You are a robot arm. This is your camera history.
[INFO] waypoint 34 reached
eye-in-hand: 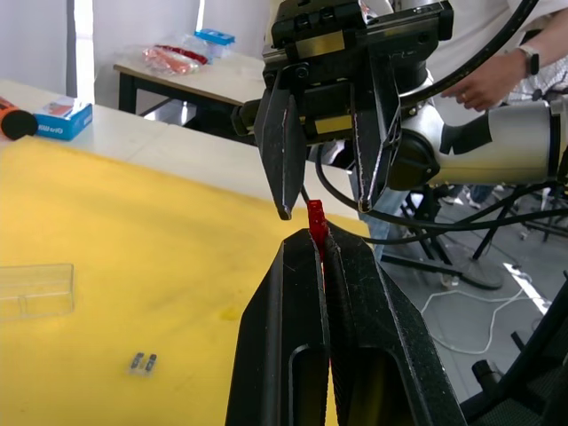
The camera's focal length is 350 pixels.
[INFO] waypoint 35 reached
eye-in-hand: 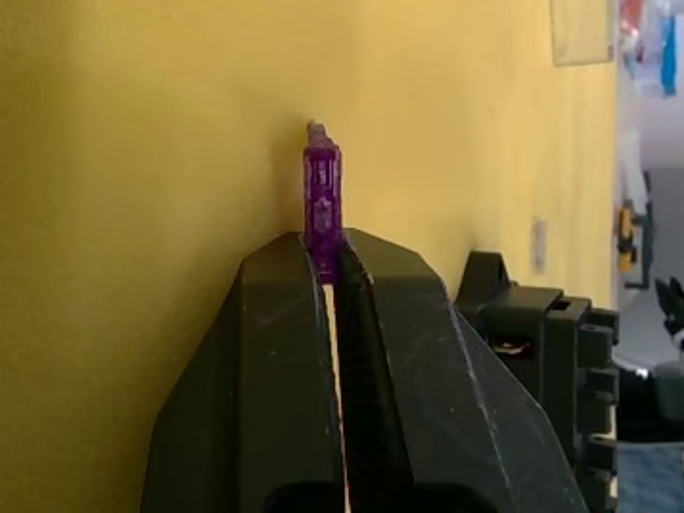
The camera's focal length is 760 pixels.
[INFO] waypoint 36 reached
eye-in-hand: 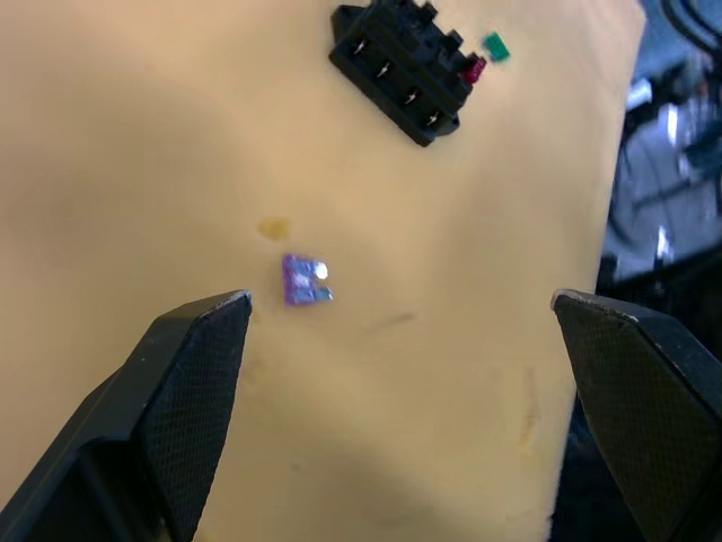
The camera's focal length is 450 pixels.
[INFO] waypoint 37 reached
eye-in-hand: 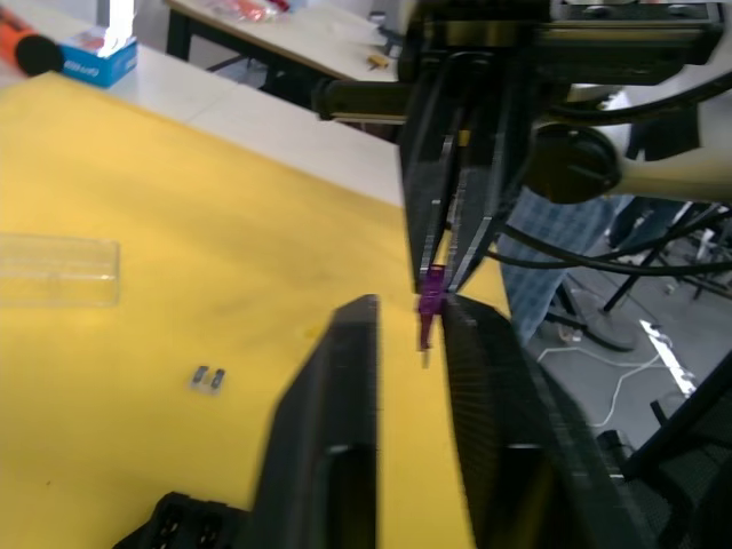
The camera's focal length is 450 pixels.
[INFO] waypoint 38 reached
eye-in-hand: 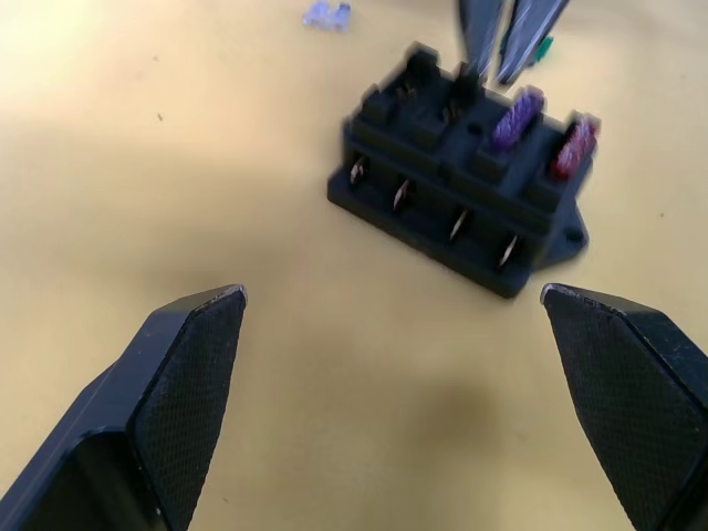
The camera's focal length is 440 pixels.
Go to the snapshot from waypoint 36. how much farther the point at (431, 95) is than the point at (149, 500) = 15 cm
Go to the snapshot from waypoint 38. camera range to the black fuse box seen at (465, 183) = 12 cm
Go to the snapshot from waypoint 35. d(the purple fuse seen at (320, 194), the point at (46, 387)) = 4 cm
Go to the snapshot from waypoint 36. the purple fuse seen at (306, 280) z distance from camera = 16 cm
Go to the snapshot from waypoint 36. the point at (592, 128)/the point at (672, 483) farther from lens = The point at (592, 128)
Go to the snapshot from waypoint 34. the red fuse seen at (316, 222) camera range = 9 cm
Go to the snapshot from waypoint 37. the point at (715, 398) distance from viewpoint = 51 cm
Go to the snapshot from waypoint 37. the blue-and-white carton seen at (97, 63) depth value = 49 cm
